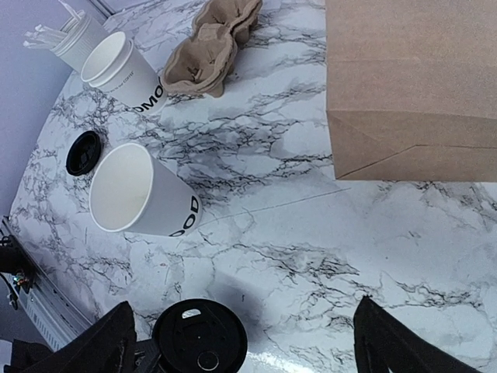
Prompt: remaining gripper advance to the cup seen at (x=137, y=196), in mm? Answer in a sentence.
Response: The axial distance from the jaws to the cup seen at (x=137, y=196) is 201 mm.

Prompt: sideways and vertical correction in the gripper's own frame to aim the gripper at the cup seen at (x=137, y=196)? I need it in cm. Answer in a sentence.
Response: To center the cup seen at (x=137, y=196) on the tool axis, the gripper moves 12.3 cm to the left and 5.5 cm down.

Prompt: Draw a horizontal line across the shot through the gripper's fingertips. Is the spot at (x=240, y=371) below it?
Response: Yes.

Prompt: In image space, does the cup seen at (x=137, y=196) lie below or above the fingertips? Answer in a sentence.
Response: The cup seen at (x=137, y=196) appears above the fingertips in the image.

